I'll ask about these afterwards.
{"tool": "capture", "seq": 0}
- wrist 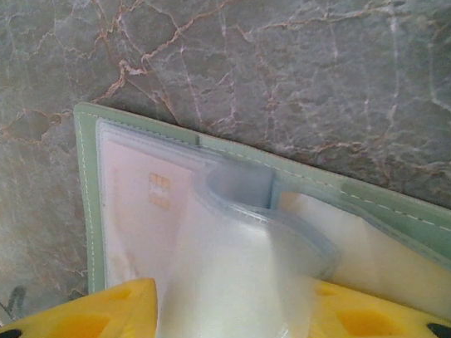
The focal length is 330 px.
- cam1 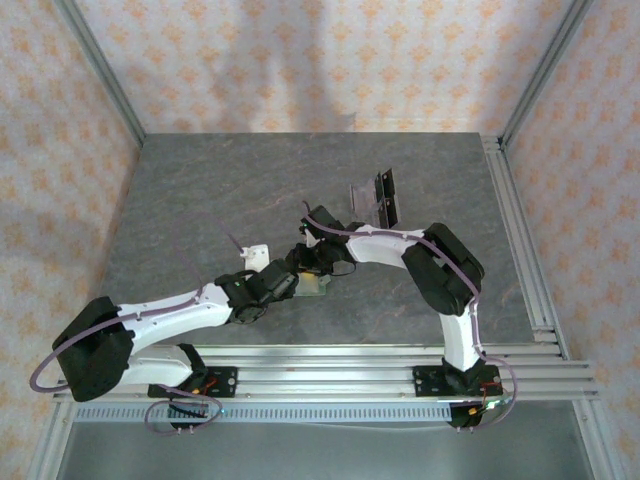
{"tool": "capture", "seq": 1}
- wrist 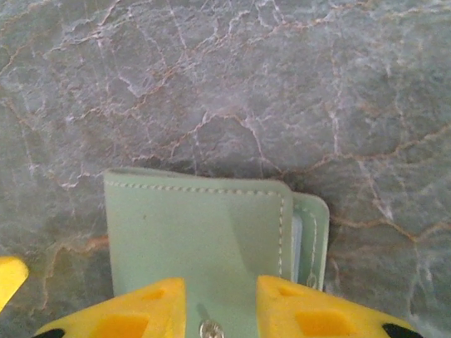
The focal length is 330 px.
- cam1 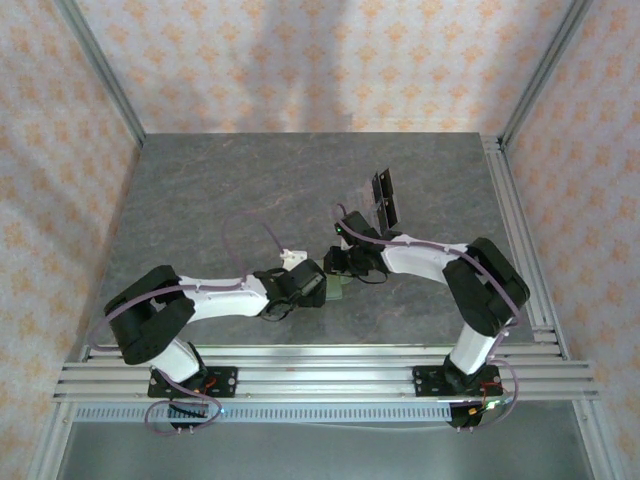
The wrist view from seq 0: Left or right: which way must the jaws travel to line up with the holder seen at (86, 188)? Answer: left
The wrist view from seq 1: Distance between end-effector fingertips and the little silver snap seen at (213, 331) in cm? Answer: about 2.1 cm
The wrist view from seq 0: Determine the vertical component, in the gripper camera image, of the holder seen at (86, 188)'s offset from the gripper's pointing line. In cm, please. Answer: 0.5 cm up
